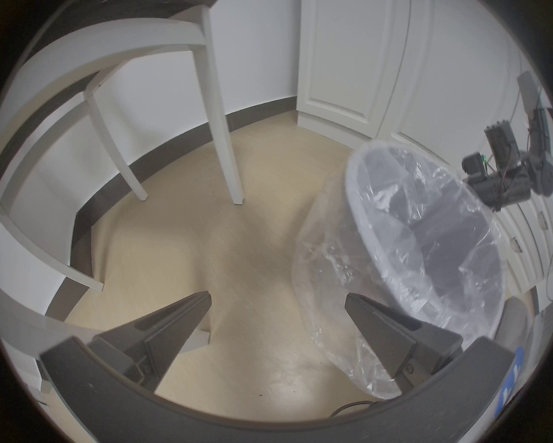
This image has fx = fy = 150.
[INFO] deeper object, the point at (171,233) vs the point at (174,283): The point at (171,233)
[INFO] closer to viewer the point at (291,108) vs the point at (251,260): The point at (251,260)
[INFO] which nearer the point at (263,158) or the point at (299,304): The point at (299,304)
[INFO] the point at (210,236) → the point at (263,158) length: 0.341 m
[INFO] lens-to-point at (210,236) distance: 0.344 m
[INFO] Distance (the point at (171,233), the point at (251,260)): 0.235 m
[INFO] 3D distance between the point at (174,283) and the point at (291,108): 1.115 m
